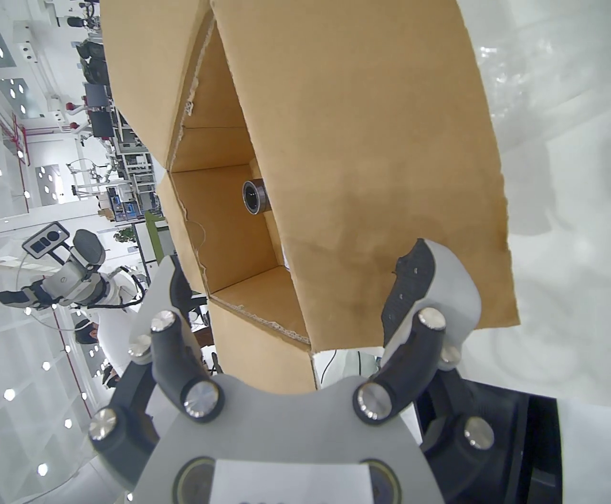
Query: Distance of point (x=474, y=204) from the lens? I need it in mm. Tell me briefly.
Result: Relative to the camera, point (x=474, y=204) sits at a depth of 120 millimetres.
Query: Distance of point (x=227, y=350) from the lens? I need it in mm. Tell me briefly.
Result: Relative to the camera, point (x=227, y=350) sits at a depth of 335 millimetres.
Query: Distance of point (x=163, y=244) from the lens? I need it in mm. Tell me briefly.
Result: Relative to the camera, point (x=163, y=244) sits at a depth of 1773 millimetres.
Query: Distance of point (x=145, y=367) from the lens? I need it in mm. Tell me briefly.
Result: Relative to the camera, point (x=145, y=367) sits at a depth of 74 millimetres.
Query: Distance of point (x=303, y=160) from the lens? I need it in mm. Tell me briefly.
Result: Relative to the camera, point (x=303, y=160) sits at a depth of 131 millimetres.
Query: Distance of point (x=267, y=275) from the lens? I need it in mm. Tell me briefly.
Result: Relative to the camera, point (x=267, y=275) sits at a depth of 432 millimetres.
